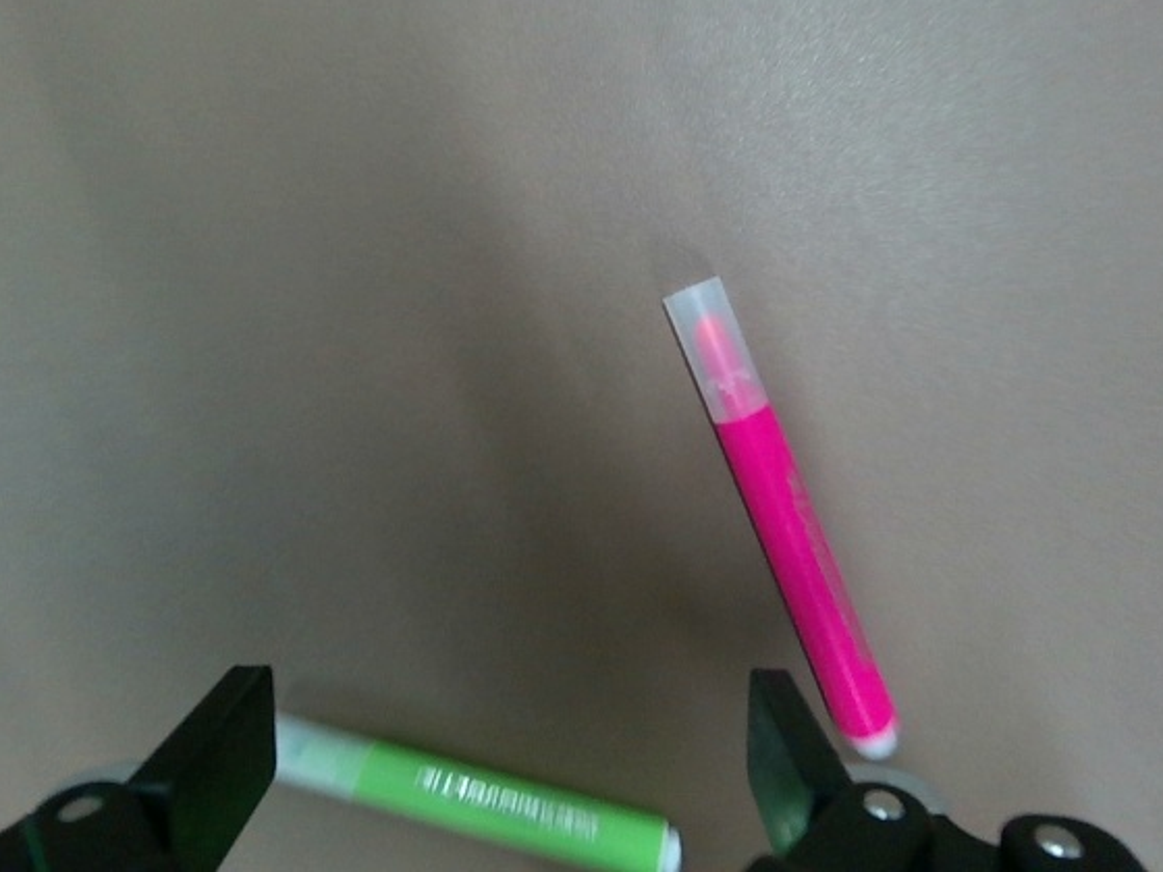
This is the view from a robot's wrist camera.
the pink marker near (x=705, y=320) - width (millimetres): 15
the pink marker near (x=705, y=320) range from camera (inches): 8
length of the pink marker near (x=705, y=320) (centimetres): 13
